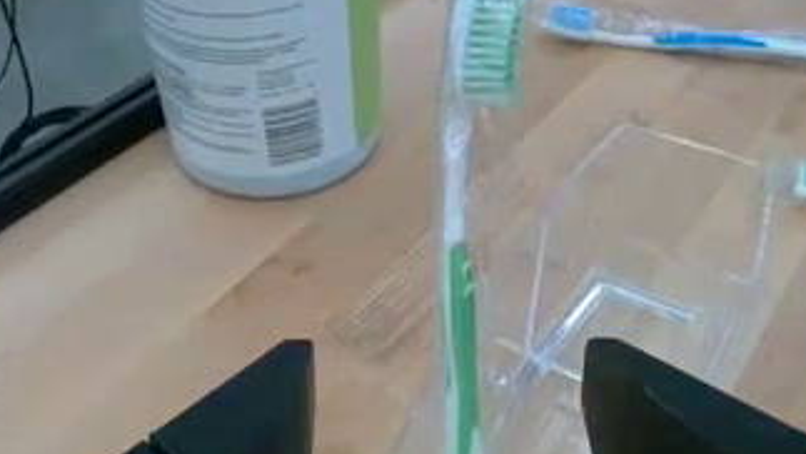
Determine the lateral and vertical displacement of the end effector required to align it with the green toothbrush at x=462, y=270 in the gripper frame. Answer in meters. right by 0.013, down by 0.024
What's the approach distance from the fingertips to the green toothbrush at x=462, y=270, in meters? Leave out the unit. 0.090
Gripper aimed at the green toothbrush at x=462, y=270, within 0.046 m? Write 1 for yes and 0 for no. 1
